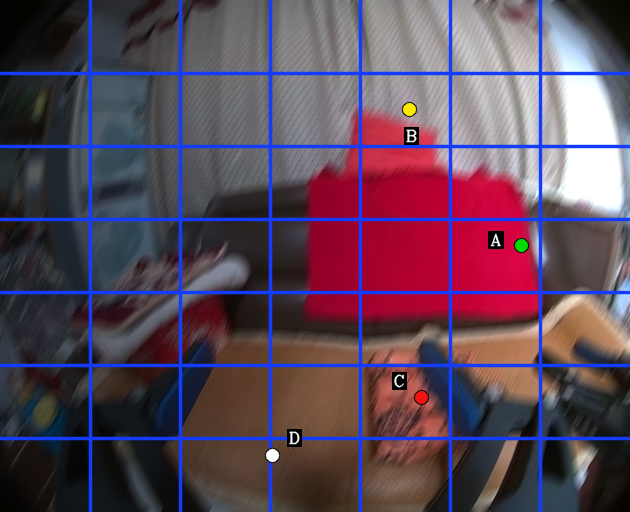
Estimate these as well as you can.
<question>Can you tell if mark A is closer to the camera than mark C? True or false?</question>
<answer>false</answer>
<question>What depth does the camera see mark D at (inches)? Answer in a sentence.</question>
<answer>Seen from the camera, mark D lies at a depth of 13.2 in.</answer>
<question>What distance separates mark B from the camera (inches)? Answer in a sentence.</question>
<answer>The z-distance from the camera to mark B is 36.1 in.</answer>
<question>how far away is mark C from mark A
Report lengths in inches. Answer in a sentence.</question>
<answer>The segment joining mark A and mark C has a length of 27.5 in.</answer>
